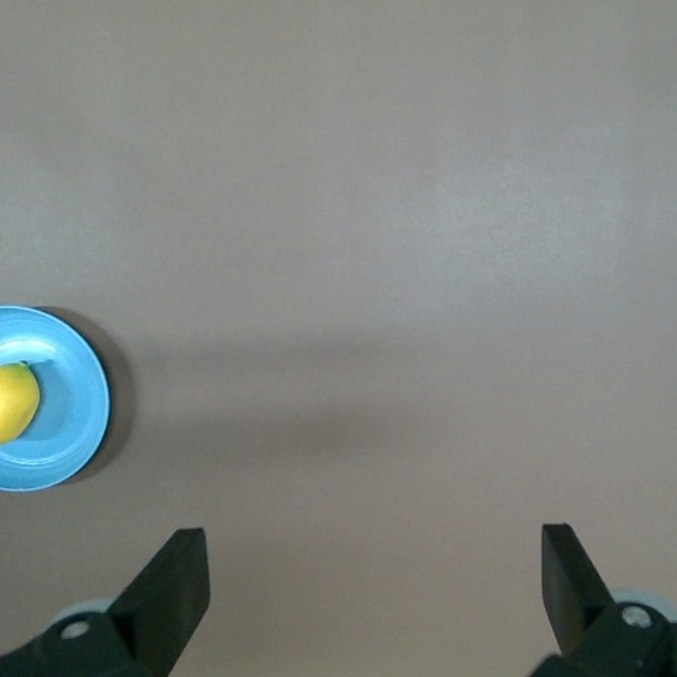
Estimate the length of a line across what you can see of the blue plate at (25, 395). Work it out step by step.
Physical size ≈ 19.4 cm
Opposite edges: (25, 308), (25, 490)
Size in the image = 490 - 308 = 182 px
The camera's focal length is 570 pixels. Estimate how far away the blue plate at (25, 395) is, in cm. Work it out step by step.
Depth = focal length * physical size / size in the image = 570 * 19.4 / 182 = 60.8 cm
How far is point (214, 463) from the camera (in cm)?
61.6
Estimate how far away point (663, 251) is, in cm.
59.6
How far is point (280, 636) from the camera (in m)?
0.633
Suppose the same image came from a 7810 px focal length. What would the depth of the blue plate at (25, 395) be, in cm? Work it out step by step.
Depth = focal length * physical size / size in the image = 7810 * 19.4 / 182 = 832.5 cm
